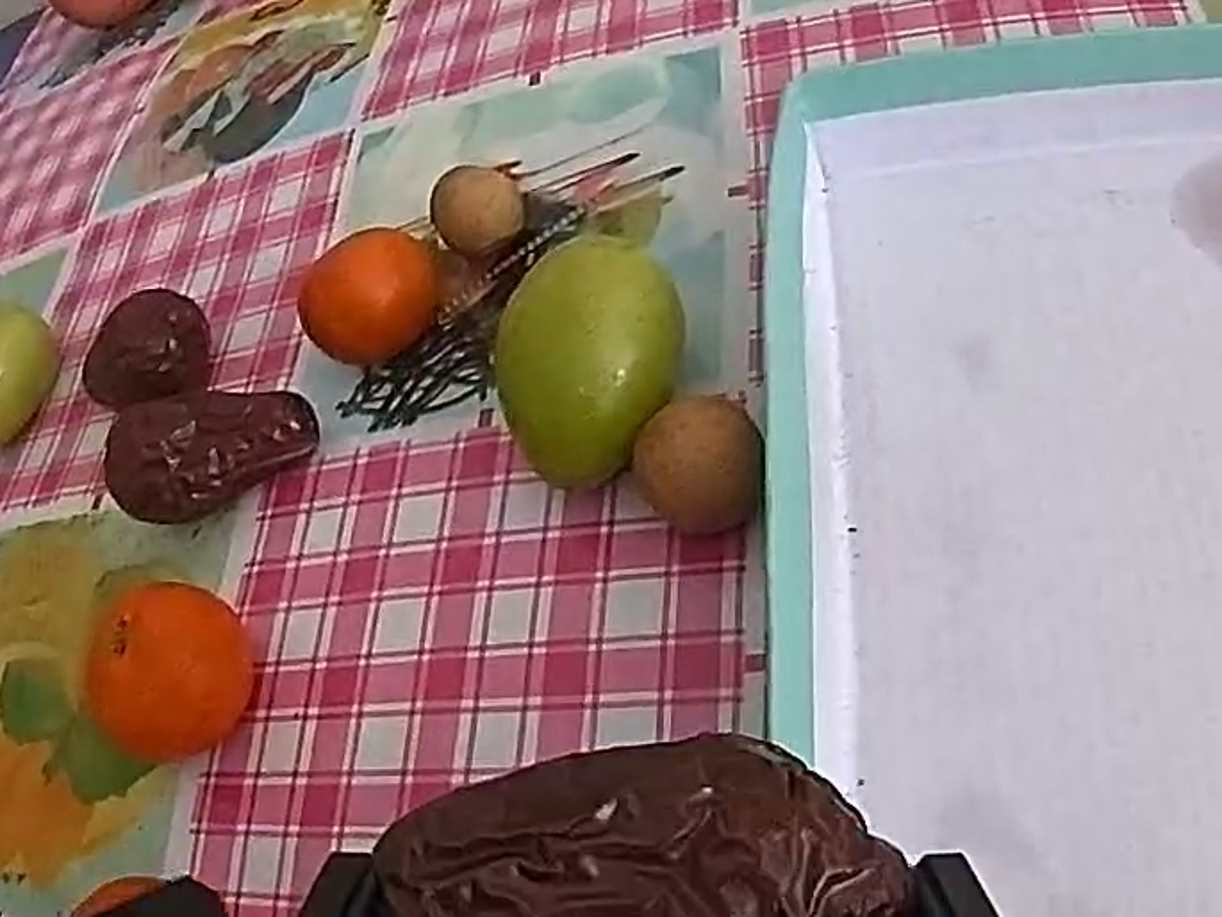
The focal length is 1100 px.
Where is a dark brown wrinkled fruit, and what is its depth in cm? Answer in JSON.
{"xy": [687, 903], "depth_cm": 9.9}
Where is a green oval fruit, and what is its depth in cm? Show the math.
Location: (587, 348)
Endpoints: (521, 449), (650, 256)
Size in the image = √((650 - 521)² + (449 - 256)²) = 232 px
Actual size ≈ 4.6 cm
Depth = focal length · actual size / size in the image = 1100 · 4.6 / 232 = 21.8 cm
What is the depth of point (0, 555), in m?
0.28
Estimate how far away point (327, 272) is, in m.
0.24
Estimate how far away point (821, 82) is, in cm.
21.9
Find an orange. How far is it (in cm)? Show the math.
Location: (370, 291)
Endpoints: (319, 347), (424, 243)
Size in the image = √((424 - 319)² + (347 - 243)²) = 148 px
Actual size ≈ 3.5 cm
Depth = focal length · actual size / size in the image = 1100 · 3.5 / 148 = 26.0 cm
